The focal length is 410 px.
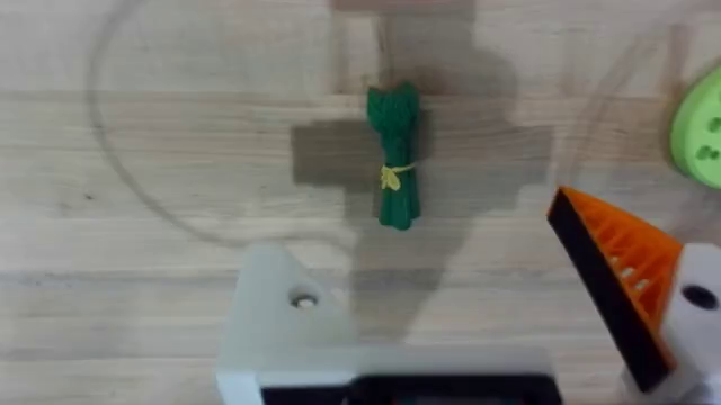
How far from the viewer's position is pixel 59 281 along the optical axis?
31.4 centimetres

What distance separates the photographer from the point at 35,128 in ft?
0.92

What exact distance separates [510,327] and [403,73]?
0.742 ft

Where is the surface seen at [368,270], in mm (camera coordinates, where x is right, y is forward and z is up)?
(9, 322, -50)

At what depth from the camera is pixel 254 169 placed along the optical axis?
11.54 inches

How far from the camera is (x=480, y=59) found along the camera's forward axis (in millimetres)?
277

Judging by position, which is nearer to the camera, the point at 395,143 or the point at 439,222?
the point at 395,143

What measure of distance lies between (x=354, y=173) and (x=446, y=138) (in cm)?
7.0

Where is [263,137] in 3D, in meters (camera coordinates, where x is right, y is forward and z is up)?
(-0.066, 0.286, 0.048)

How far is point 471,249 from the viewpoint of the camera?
1.049ft

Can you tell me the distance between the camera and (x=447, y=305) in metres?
0.34

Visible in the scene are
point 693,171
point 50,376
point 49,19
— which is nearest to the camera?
point 49,19

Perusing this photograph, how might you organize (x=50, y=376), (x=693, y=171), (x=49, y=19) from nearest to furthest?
(x=49, y=19) → (x=693, y=171) → (x=50, y=376)

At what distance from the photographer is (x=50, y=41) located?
266mm

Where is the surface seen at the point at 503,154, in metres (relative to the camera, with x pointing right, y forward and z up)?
(0.105, 0.297, 0.038)

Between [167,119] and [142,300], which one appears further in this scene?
[142,300]

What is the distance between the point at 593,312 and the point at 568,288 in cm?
3.4

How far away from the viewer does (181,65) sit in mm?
272

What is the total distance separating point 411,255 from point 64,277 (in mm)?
266

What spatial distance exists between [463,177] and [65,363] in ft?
1.16

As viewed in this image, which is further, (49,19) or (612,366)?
(612,366)

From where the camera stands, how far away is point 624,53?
11.00 inches

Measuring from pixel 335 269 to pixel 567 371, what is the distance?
0.23m
